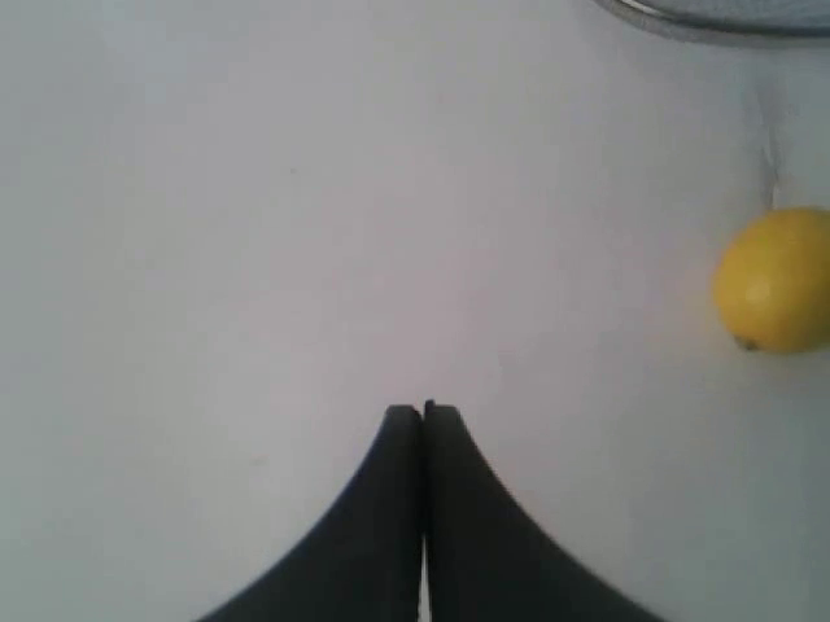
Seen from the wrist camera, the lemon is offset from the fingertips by 134 millimetres to the right.
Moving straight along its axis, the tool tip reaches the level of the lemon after 127 millimetres.
